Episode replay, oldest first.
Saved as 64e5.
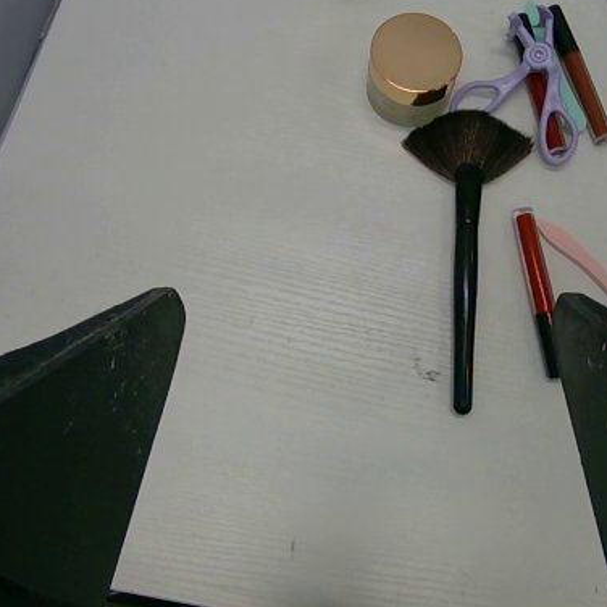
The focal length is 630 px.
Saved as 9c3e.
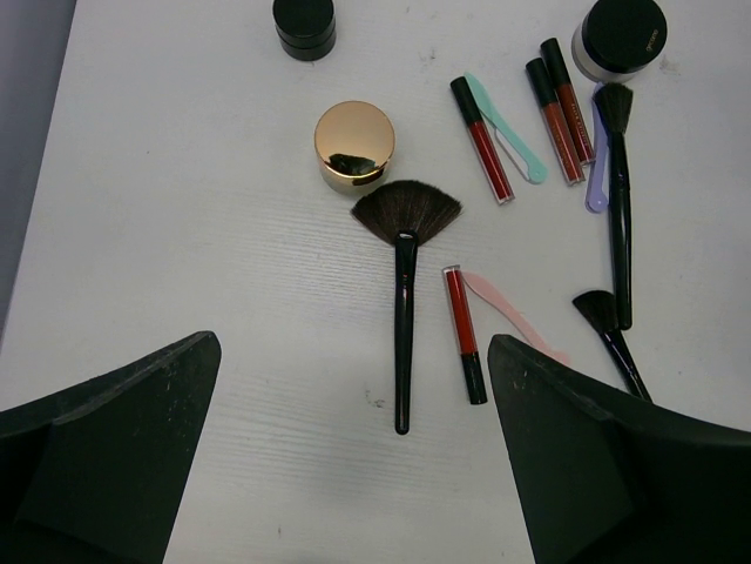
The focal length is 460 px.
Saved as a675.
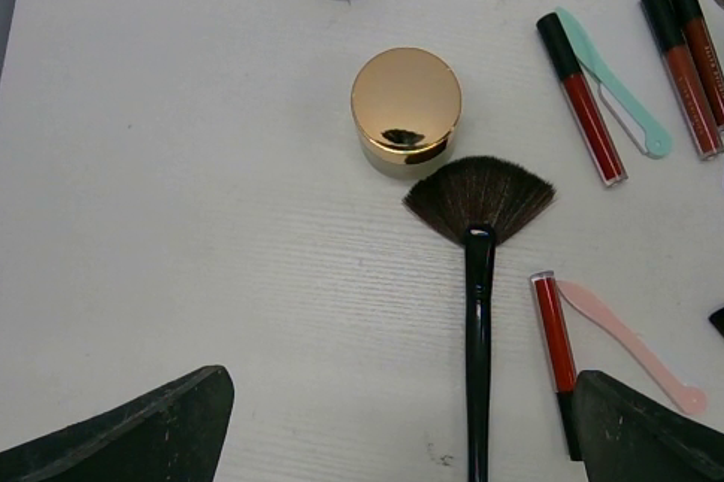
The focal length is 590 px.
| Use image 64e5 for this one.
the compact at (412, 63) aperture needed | 0.05 m |
